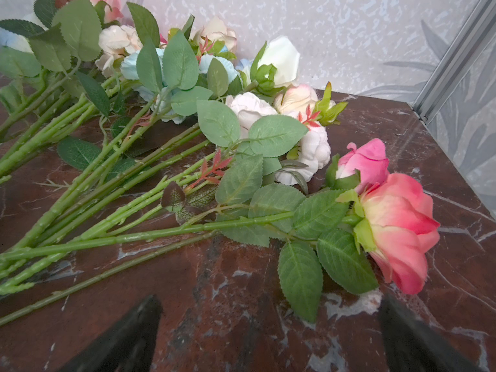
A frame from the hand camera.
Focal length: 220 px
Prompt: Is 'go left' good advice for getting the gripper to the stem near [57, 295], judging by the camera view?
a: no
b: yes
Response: b

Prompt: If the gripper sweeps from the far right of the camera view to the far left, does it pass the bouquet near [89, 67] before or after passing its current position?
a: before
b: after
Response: b

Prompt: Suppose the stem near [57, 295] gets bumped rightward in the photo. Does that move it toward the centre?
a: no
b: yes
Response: b

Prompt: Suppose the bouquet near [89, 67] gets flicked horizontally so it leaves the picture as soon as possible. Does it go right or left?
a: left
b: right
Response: a

